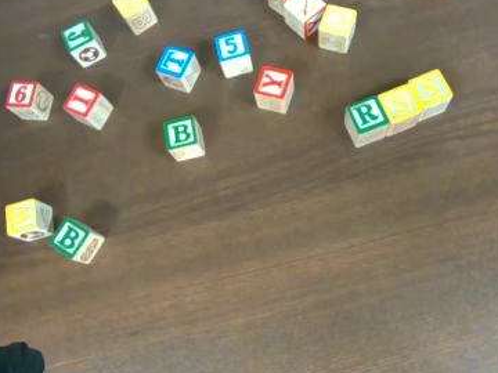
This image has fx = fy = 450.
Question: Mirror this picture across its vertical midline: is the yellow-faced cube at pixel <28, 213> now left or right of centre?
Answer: right

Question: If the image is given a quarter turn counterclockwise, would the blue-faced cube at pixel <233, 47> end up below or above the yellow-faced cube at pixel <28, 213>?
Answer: above

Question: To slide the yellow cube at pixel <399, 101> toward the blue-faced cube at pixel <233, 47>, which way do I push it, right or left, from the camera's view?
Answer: left

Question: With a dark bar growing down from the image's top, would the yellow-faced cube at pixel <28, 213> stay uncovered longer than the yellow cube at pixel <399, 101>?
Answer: yes

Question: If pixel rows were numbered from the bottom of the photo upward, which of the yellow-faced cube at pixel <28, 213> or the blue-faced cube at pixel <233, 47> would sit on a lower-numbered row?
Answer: the yellow-faced cube

